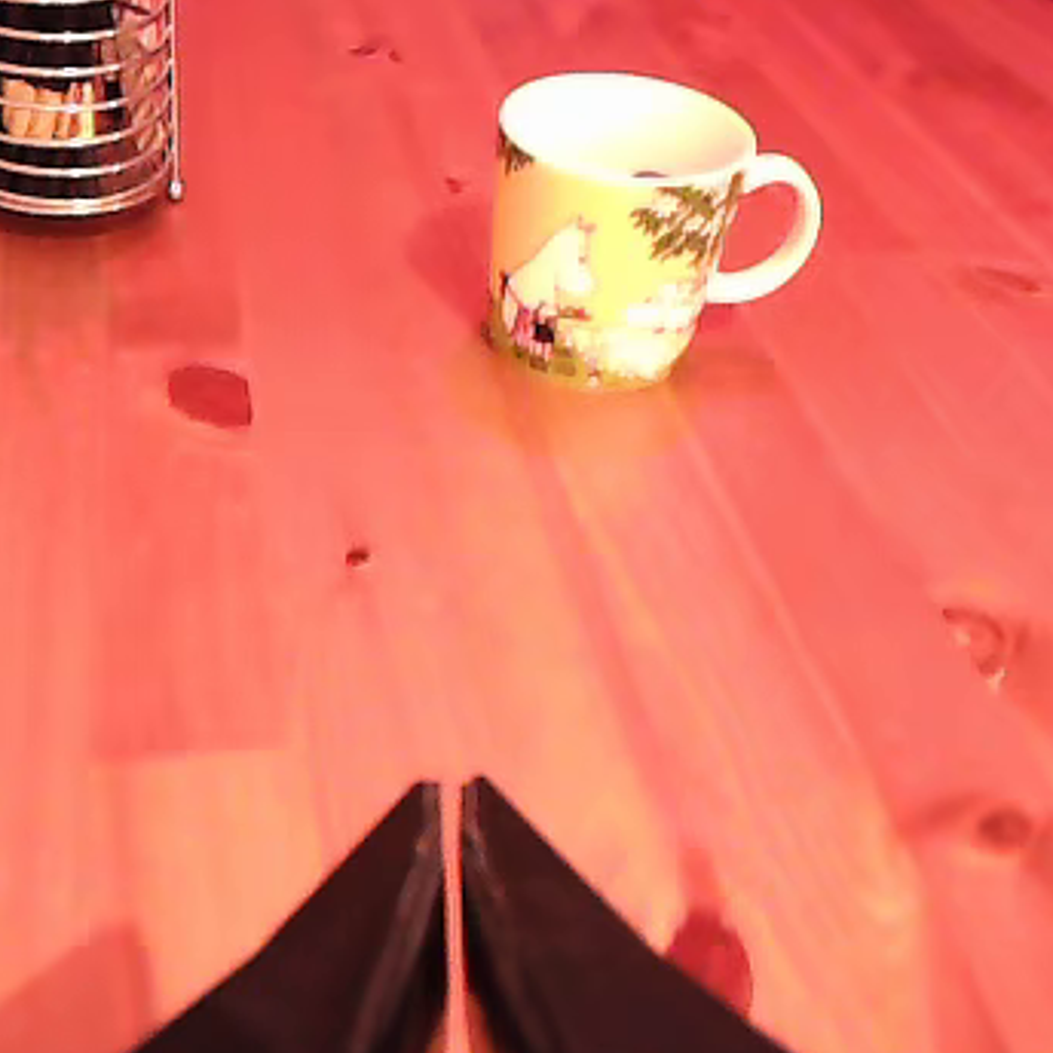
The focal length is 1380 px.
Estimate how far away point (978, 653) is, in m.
0.37
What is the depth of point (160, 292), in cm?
48.7
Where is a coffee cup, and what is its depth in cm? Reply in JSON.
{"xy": [613, 231], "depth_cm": 41.5}
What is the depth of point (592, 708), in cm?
34.7
